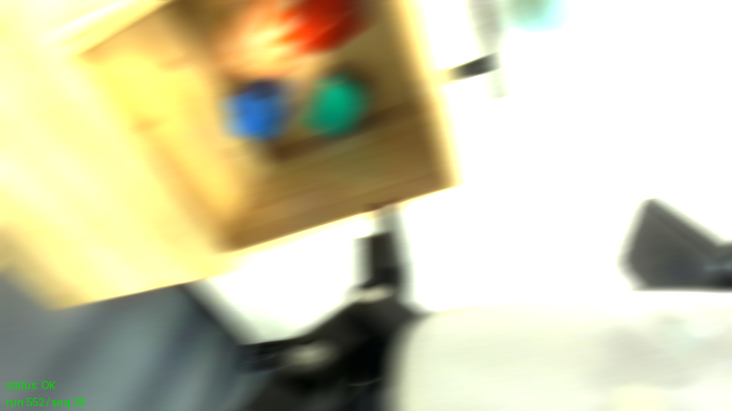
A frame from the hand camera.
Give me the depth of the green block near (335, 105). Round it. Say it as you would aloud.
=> Thirty-three centimetres.
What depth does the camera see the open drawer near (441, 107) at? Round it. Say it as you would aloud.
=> Twenty centimetres.
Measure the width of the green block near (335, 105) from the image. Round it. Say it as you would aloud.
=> Three centimetres.
